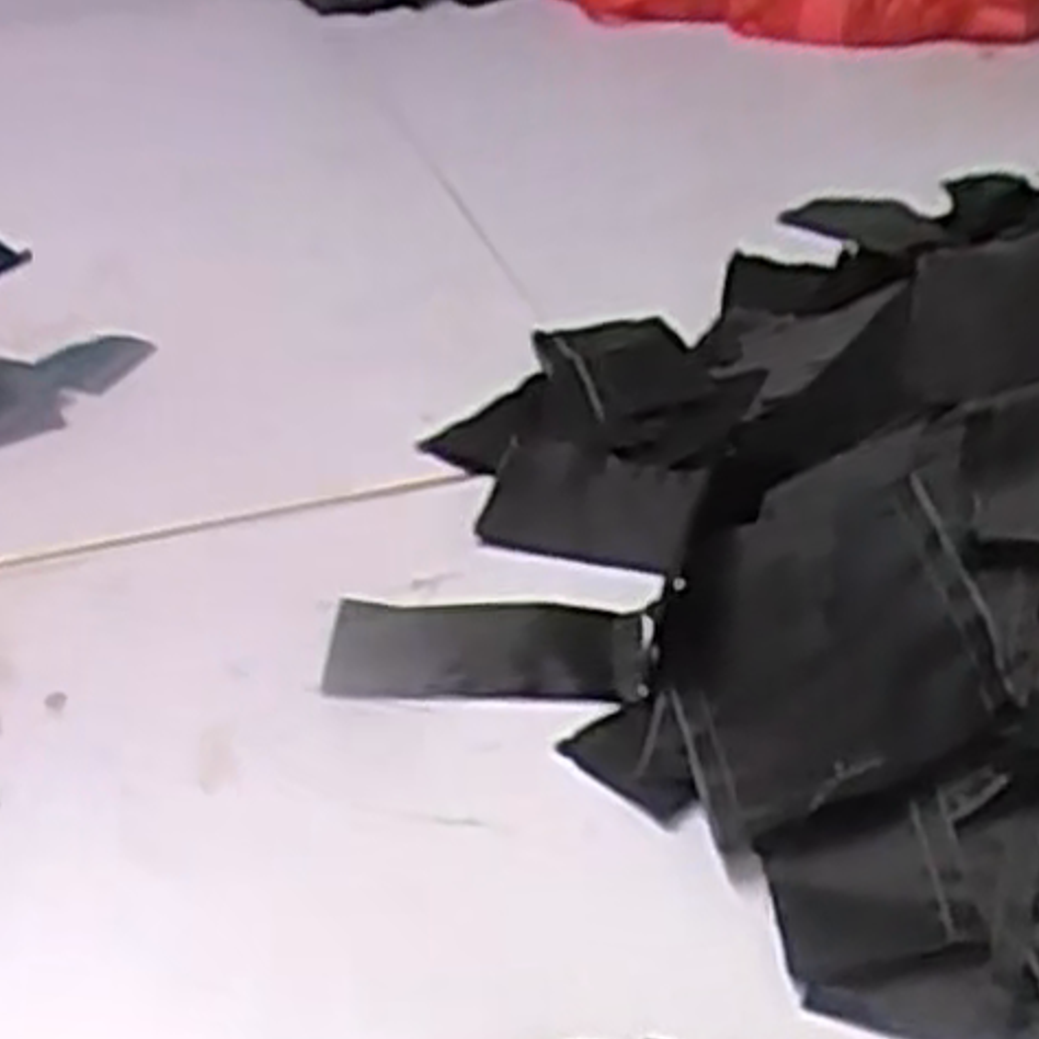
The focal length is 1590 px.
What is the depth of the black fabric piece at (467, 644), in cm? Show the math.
Edge pixels: (327, 648), (651, 654)
Real size ≈ 12.1 cm
Apparent size = √((651 − 327)² + (654 − 648)²) = 324 px
Depth = focal length × real size / apparent size = 1590 × 12.1 / 324 = 59.4 cm
